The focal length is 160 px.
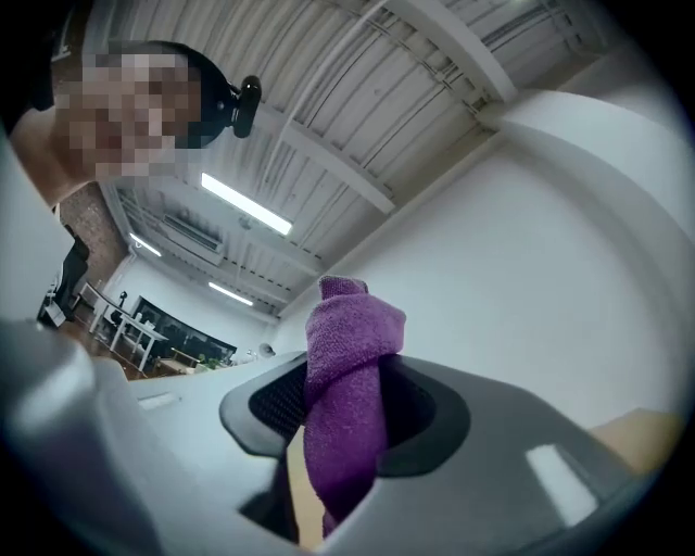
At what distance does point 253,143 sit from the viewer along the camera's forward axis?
4.781 ft

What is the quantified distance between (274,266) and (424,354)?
3135mm

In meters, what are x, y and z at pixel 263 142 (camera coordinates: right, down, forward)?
(-0.910, -1.450, 1.449)

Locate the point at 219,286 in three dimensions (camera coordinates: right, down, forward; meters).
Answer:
(-3.245, 0.367, 3.677)

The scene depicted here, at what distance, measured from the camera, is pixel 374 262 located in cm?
173.5

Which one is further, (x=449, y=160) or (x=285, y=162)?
(x=285, y=162)

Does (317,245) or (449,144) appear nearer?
(449,144)

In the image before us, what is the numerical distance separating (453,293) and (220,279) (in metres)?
5.109

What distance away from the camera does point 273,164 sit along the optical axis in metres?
1.655

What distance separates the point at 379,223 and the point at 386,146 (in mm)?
814

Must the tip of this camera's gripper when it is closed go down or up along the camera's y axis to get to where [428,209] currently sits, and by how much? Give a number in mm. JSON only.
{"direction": "up", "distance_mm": 633}

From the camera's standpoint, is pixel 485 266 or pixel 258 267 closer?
pixel 485 266

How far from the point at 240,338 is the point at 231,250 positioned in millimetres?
2409

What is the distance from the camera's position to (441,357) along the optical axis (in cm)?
76.4

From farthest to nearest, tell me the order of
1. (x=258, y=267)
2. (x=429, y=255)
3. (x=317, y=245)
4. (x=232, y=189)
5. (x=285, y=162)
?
(x=258, y=267) > (x=317, y=245) > (x=285, y=162) > (x=232, y=189) > (x=429, y=255)

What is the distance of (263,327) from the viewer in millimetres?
4276

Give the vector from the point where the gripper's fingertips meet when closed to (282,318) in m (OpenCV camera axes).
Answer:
(-1.546, 1.121, 3.802)

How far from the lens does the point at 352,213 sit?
6.837 feet

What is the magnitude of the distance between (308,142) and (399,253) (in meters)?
1.300

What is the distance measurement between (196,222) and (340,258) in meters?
2.984

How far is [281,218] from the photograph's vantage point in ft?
5.253

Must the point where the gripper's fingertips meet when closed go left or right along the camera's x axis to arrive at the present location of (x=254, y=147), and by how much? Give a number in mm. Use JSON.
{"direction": "left", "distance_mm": 1033}

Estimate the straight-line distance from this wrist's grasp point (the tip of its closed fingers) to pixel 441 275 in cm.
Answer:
111.0

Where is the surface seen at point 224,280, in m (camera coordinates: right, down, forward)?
(-3.332, 0.240, 3.960)

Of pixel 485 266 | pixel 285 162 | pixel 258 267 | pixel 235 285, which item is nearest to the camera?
pixel 485 266

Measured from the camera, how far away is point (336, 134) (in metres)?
1.358

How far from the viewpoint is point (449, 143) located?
1.218 meters
